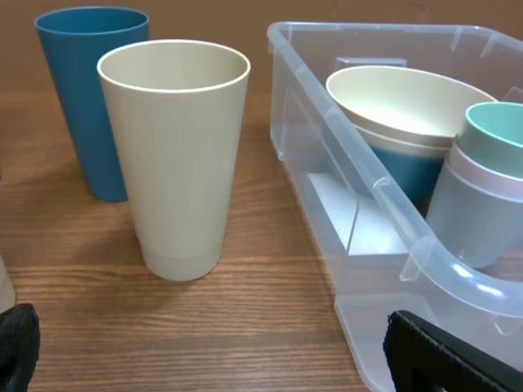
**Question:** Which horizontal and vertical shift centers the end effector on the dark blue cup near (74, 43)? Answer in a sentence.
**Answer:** To point right at the dark blue cup near (74, 43), I need to shift 102 millimeters to the left and 60 millimeters up.

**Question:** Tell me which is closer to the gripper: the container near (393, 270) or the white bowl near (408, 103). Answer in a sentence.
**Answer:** Measured against the container near (393, 270) and the white bowl near (408, 103), the gripper tips sit closer to the container.

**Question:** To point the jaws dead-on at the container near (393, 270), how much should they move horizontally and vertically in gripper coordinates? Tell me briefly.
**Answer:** Move 95 millimeters to the right and 45 millimeters down.

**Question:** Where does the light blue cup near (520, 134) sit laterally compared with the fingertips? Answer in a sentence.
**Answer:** Measured sideways from the fingers, the position of the light blue cup near (520, 134) is 230 millimeters to the right.

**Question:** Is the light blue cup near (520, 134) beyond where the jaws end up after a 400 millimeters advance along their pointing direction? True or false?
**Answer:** false

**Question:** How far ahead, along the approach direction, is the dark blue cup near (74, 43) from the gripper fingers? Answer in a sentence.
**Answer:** Counting only the direction the gripper points, the dark blue cup near (74, 43) is ahead of the jaw tips by 209 millimeters.

